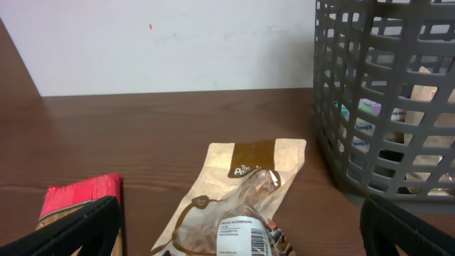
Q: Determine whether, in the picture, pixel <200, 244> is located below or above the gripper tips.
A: below
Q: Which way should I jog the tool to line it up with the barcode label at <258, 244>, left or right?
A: right
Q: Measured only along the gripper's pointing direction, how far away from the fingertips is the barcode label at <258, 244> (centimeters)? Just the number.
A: 6.5
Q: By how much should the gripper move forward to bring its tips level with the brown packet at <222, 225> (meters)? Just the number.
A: 0.088
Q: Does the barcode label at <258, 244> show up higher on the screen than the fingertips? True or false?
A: false
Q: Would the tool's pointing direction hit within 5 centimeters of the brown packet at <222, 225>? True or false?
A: false
